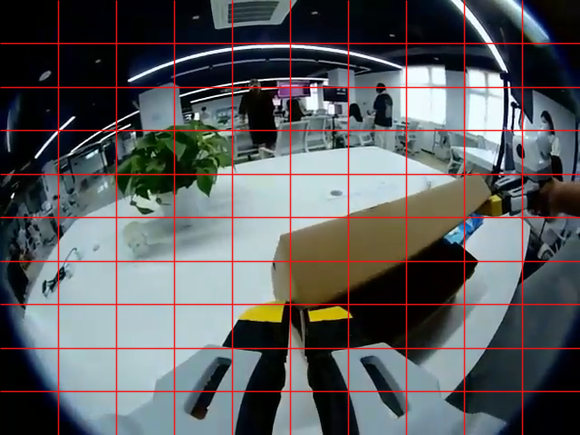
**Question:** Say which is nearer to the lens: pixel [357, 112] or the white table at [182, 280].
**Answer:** That would be the white table at [182, 280].

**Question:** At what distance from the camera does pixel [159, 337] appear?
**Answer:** Pixel [159, 337] sits about 0.211 m away.

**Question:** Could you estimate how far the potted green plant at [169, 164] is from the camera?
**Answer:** Approximately 0.361 m.

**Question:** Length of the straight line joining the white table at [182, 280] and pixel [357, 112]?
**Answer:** They're about 3.466 m apart.

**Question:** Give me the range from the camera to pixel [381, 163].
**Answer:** It's about 0.892 m away.

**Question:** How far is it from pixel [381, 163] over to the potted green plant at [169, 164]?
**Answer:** About 0.911 m apart.

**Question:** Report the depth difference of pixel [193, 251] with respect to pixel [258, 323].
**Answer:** 0.324 m, approximately.

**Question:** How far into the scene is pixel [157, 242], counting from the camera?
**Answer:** Somewhere near 0.440 m.

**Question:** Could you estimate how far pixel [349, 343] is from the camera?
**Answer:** Its depth is about 0.063 m.

